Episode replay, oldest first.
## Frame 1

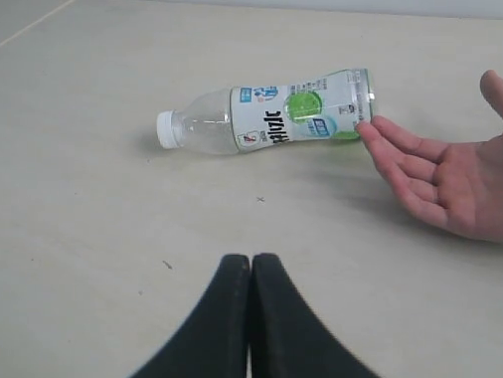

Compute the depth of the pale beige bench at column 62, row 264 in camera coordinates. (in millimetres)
About 468 mm from the camera.
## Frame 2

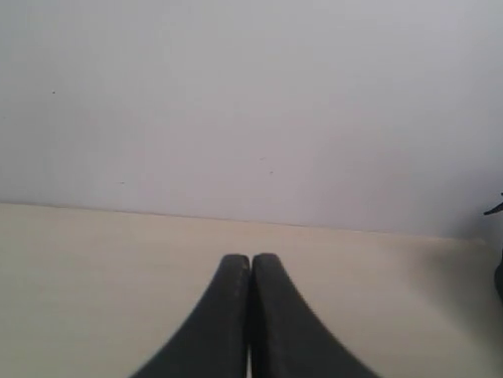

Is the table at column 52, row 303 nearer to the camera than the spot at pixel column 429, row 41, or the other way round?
That's the table at column 52, row 303.
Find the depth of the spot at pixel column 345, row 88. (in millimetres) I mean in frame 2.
The spot at pixel column 345, row 88 sits about 656 mm away.
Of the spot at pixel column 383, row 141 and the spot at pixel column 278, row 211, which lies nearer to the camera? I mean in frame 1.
I'd say the spot at pixel column 383, row 141.
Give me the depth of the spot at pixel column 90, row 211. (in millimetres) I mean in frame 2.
I'd estimate 705 mm.
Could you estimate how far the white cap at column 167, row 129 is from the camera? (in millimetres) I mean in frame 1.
The depth is 517 mm.
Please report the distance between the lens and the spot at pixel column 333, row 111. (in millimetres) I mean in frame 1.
Estimated at 465 mm.
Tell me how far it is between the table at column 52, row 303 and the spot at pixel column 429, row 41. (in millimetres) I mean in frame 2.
I get 549 mm.
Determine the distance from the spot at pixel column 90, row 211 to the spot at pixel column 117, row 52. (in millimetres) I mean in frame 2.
Roughly 232 mm in a straight line.
